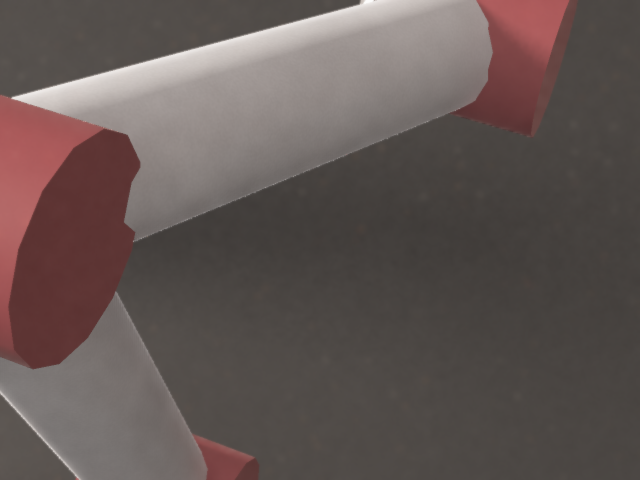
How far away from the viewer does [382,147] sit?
685 mm

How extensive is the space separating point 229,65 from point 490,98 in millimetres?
109

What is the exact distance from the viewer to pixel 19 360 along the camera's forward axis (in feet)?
0.743

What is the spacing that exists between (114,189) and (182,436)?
15.5 centimetres

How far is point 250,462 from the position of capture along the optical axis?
43.5 cm

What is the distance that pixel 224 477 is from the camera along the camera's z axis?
0.420m

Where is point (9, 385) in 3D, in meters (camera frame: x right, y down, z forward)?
(-0.078, 0.036, 0.280)

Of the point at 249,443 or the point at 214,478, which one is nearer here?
the point at 214,478

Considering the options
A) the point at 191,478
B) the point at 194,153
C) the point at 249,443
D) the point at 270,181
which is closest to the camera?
the point at 194,153

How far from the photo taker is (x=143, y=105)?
25.5cm

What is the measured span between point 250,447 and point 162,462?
0.665 feet

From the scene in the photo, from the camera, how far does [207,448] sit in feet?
1.420

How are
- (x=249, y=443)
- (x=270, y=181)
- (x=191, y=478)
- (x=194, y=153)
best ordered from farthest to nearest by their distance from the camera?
(x=249, y=443)
(x=191, y=478)
(x=270, y=181)
(x=194, y=153)

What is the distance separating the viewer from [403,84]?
316 millimetres

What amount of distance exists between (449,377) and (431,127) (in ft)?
0.588

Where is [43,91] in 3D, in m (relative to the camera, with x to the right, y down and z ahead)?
(-0.062, -0.034, 0.253)

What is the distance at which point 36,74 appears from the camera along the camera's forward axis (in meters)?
0.723

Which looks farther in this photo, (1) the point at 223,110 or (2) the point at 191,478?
(2) the point at 191,478

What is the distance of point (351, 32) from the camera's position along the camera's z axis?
309 mm

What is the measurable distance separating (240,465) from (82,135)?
0.761ft

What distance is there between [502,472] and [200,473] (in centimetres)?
19.9

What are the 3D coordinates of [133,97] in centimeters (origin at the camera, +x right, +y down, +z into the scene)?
(-4.2, -3.2, 25.5)
